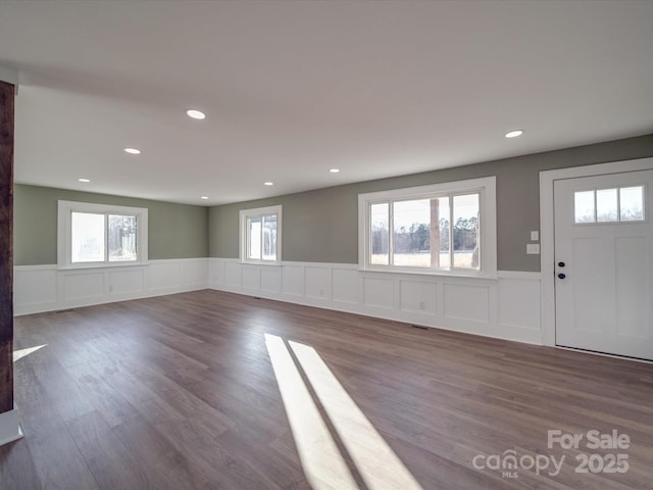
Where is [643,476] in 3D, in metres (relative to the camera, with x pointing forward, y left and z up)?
(1.56, -1.77, -1.29)

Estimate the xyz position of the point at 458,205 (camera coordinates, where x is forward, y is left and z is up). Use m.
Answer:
(4.29, -2.03, 0.60)

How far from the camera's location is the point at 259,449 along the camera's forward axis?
5.80ft

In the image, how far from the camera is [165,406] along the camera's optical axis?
2230mm

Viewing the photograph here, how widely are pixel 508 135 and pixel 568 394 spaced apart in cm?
254

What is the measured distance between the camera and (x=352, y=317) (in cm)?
493

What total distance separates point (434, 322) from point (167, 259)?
6.74 meters

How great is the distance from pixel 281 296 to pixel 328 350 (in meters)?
3.27

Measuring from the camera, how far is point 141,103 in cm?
231

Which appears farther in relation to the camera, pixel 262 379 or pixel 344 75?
pixel 262 379

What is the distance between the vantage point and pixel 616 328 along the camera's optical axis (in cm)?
315

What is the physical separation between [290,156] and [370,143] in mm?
1102

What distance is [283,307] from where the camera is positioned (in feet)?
18.9

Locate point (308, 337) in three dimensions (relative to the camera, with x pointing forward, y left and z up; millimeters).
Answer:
(3875, 249, -1285)

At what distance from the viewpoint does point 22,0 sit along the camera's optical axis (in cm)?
131

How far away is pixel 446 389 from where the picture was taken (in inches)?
98.0

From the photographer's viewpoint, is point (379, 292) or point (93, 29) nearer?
point (93, 29)

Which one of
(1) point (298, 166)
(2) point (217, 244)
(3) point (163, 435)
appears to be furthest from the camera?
(2) point (217, 244)

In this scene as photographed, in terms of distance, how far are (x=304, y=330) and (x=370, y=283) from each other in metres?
1.55

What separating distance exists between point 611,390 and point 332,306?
3.93 metres

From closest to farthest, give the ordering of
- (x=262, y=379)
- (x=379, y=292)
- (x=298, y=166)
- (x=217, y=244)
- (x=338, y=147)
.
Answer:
(x=262, y=379)
(x=338, y=147)
(x=298, y=166)
(x=379, y=292)
(x=217, y=244)

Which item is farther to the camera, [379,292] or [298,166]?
[379,292]

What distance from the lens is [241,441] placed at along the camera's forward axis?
184 centimetres
